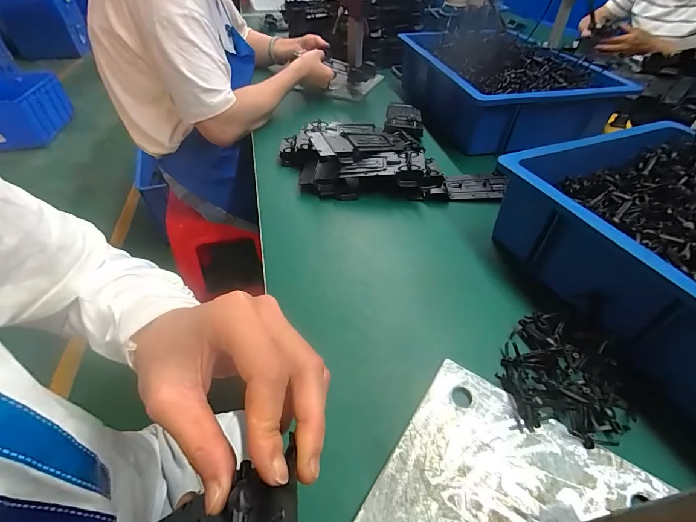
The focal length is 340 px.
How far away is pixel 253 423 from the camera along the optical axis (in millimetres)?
149

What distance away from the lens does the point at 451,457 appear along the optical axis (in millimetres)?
269

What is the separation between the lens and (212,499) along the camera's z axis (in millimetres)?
152

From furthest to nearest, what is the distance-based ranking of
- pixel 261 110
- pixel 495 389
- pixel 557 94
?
pixel 261 110 → pixel 557 94 → pixel 495 389

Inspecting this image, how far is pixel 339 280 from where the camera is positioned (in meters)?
0.408

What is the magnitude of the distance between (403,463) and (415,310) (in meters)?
0.157

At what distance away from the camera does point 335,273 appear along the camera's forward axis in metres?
0.417

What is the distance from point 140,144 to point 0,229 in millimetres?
639

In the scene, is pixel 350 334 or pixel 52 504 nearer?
pixel 52 504

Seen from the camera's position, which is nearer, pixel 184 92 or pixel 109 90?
pixel 184 92

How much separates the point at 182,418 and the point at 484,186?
0.523m

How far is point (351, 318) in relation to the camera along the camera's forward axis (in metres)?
0.367

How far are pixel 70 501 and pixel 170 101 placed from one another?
2.303 feet

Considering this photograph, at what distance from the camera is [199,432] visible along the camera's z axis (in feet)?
0.547

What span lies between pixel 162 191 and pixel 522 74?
53.42 inches

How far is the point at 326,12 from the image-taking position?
3.250ft

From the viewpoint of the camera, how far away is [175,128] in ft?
2.391

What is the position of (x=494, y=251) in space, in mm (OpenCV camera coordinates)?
(199, -14, 457)

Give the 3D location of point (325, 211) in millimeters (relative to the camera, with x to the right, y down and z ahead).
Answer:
(-35, -76, 516)

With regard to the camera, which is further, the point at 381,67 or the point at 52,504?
the point at 381,67

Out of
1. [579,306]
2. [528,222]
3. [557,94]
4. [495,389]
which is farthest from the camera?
[557,94]

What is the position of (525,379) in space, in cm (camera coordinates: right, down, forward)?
(16.6, 11.1, 31.5)

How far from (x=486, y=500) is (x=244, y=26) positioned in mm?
1161
